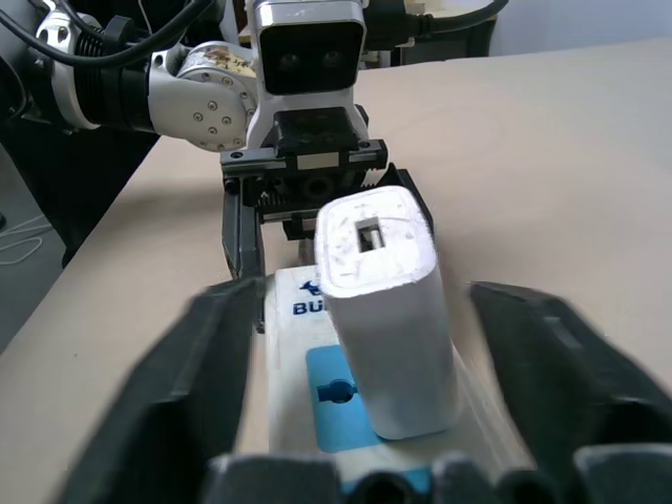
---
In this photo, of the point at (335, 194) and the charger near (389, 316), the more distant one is the point at (335, 194).
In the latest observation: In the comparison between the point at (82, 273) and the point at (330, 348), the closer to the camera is the point at (330, 348).
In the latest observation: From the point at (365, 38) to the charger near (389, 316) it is 14.2 cm.
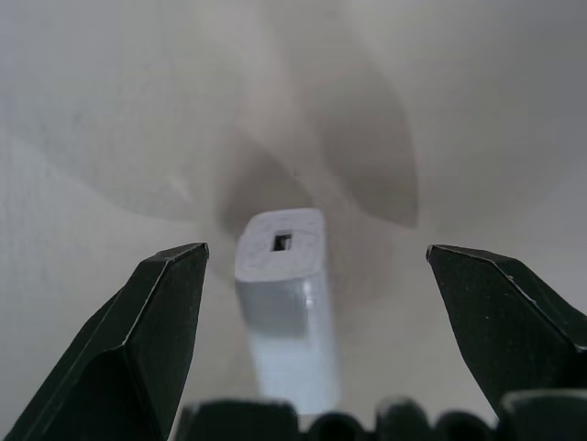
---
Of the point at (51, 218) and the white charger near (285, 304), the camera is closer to the white charger near (285, 304).
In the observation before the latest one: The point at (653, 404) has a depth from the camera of 6.1 cm.
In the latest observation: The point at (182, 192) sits 11.1 cm from the camera.
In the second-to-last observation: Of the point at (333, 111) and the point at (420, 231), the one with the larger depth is the point at (333, 111).
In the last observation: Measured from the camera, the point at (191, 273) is 8.8 cm away.
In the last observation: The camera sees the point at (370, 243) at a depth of 11.7 cm.
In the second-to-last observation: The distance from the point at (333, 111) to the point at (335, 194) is 3.8 cm.
